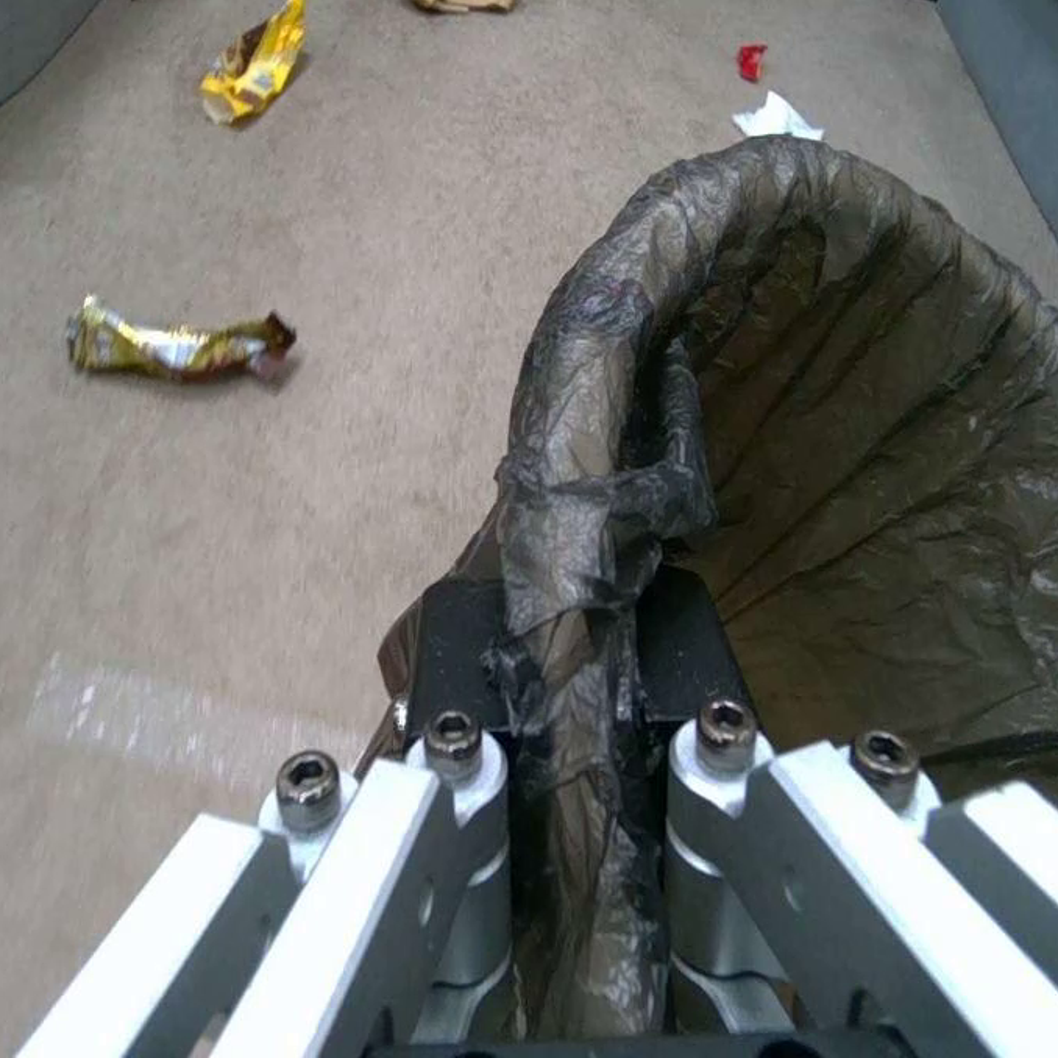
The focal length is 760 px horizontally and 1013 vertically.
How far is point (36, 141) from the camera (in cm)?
80.6
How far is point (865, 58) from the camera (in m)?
1.304
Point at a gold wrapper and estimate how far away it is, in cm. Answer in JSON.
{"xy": [105, 342], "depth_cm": 63.3}
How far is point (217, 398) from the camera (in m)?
0.656
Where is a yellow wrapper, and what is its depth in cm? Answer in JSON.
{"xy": [252, 72], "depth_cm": 91.8}
